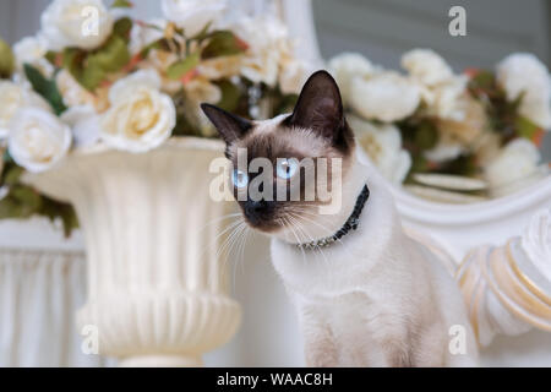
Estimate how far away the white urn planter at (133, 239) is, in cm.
84.8
